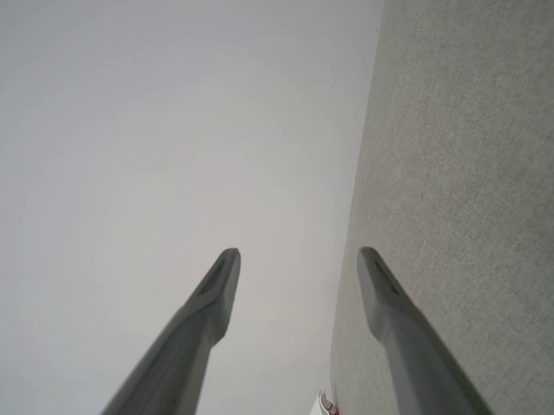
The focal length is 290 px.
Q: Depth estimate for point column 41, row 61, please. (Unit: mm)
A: It's roughly 485 mm from the lens.
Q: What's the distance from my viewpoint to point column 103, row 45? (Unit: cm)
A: The depth is 48.5 cm.
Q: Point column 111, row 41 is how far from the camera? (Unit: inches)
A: 19.1 in, roughly.
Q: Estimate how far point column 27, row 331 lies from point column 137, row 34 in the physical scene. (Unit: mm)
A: I get 821 mm.
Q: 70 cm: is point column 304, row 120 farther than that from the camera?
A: No.
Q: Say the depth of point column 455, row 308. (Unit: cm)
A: Looks like 17.9 cm.
